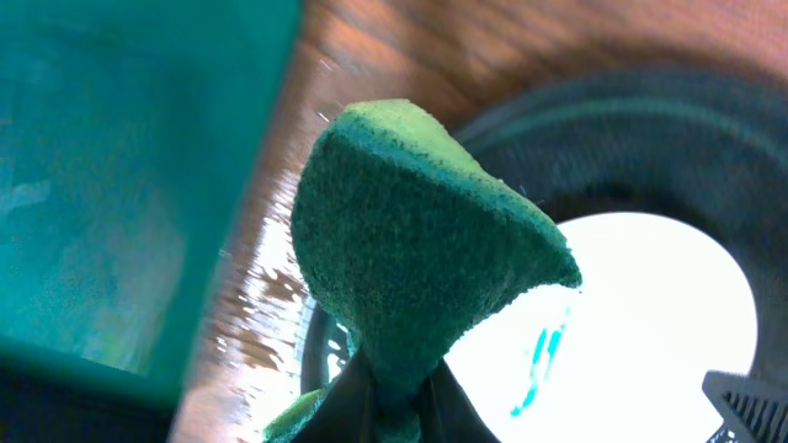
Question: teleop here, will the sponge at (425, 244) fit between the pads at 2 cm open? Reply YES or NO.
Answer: NO

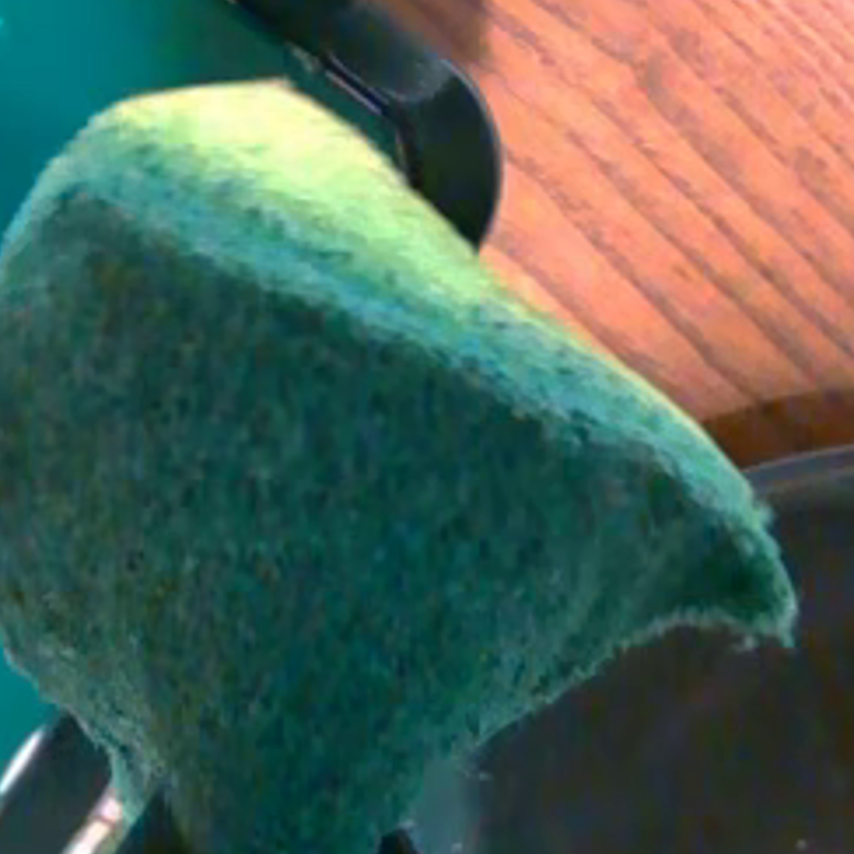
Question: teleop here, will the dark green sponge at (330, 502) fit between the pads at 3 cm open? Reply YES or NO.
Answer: NO

